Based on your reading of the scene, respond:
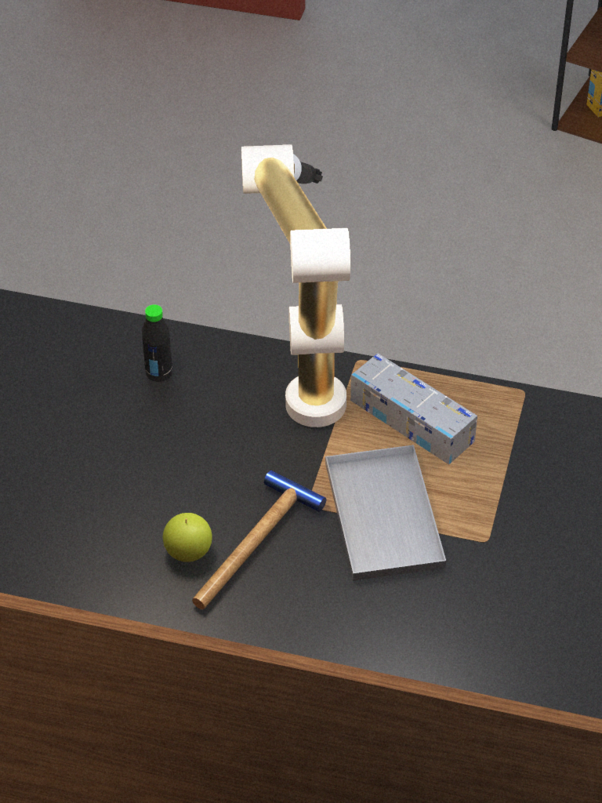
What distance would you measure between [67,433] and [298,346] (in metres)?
0.45

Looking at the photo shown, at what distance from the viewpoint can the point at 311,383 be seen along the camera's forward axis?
3.20 metres

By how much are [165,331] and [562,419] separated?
0.72 m

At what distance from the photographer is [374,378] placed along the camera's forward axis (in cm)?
323.9

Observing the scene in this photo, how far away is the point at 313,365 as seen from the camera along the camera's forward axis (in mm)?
3168

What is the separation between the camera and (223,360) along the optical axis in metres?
3.37

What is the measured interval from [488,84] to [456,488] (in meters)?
2.20

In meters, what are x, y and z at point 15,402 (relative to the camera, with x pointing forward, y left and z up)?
(3.298, 0.511, -0.002)

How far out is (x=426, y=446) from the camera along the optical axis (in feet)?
10.53

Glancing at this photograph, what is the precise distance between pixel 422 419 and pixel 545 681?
526mm

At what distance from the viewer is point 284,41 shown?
5221 millimetres

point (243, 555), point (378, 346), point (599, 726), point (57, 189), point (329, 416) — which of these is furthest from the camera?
point (57, 189)

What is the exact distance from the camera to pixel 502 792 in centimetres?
242.3

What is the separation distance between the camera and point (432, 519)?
3094 millimetres

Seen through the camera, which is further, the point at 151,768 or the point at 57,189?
the point at 57,189

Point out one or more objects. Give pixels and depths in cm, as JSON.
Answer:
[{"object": "tray", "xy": [384, 513], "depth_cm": 311.6}, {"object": "bottle", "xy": [156, 345], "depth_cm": 326.3}]

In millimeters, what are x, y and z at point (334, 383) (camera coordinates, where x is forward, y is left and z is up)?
(3277, -59, 31)

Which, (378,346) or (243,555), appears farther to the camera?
(378,346)
